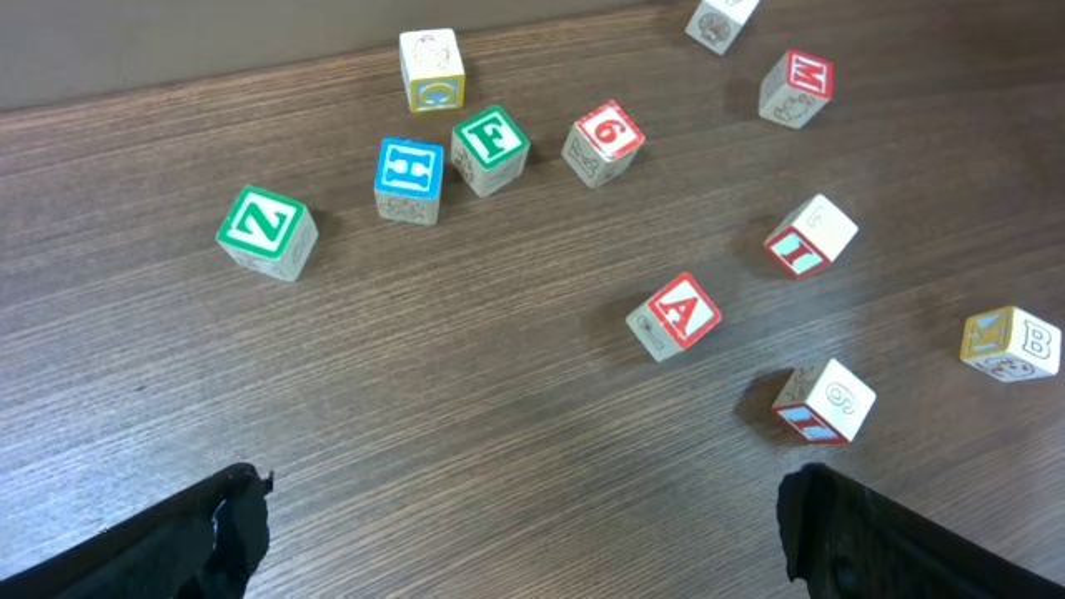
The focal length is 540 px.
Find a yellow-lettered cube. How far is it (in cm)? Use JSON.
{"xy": [430, 59], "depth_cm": 28.6}
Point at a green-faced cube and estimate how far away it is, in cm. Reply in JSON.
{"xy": [490, 142], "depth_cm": 27.5}
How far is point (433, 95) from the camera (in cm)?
29.7
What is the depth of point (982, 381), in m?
0.316
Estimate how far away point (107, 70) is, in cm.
27.2
